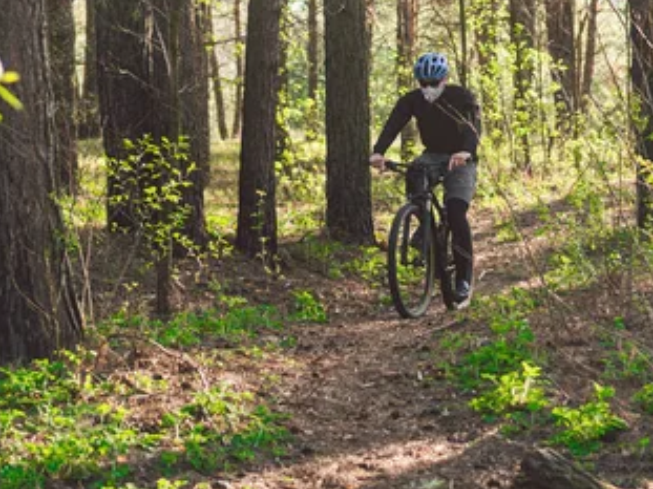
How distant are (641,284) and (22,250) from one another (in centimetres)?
499

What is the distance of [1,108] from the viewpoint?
7206 millimetres

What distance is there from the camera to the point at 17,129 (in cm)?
710

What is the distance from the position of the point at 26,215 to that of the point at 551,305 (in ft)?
12.2

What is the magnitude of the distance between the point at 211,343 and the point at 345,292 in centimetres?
271

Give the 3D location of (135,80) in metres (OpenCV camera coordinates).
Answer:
(-1.86, -1.61, 10.87)

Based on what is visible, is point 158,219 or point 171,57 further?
point 158,219

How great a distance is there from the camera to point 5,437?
6.02 m

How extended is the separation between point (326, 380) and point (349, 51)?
560cm

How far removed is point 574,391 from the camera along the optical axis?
678cm

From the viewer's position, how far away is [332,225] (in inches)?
503

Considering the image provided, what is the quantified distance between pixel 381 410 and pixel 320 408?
0.39 meters

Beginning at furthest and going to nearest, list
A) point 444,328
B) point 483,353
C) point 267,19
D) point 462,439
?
point 267,19 > point 444,328 > point 483,353 > point 462,439

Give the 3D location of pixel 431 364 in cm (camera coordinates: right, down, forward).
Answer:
(77, 88, 804)

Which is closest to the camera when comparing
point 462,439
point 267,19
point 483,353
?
point 462,439

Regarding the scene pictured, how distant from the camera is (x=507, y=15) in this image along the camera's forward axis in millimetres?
17581

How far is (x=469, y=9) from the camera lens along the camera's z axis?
19845 millimetres

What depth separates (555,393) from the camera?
6.78m

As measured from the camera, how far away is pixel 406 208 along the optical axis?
942 centimetres

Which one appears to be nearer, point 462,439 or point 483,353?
point 462,439

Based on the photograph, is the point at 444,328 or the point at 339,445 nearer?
the point at 339,445

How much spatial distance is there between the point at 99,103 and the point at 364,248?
3.37m

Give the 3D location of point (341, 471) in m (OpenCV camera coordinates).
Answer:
(0.09, 1.22, 6.03)
